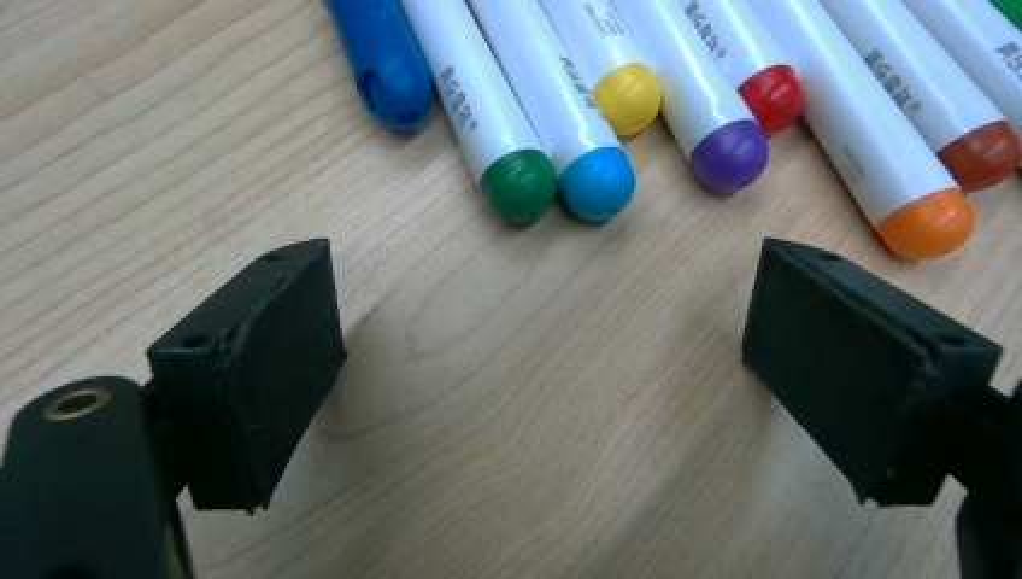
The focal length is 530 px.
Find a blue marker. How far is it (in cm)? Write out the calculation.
Location: (377, 39)
Opposite edges: (353, 71), (418, 47)
Span in pixels = sqrt((418 - 353)**2 + (71 - 47)**2) = 69 px
True span ~ 1.5 cm
Distance from the camera = focal length * true span / span in pixels = 530 * 1.5 / 69 = 11.5 cm
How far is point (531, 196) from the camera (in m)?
0.103
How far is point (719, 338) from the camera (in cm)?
10.2
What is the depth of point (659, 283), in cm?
10.7
